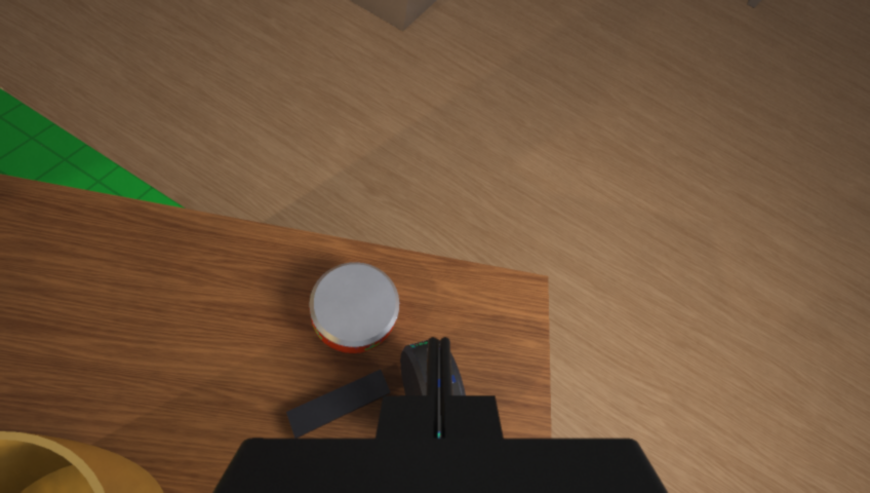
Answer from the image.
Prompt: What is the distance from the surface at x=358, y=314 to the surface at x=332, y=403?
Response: 8.1 centimeters

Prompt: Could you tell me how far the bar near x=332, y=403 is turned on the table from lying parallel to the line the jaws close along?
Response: 26°

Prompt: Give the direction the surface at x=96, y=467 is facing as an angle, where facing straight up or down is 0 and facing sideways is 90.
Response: 90°

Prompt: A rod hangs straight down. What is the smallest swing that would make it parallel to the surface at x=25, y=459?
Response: 6°

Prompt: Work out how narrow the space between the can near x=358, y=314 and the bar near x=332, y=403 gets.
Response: 2.2 centimeters

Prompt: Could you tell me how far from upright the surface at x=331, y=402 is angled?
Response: 90°

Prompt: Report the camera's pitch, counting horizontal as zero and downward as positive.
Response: 61°

